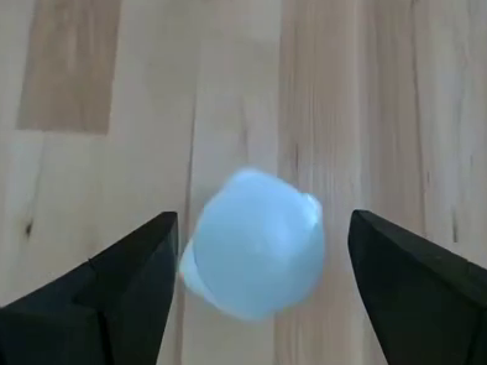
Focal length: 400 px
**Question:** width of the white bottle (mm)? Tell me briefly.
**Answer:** Probably around 39 mm.

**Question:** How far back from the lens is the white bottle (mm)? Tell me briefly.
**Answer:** Its depth is about 117 mm.

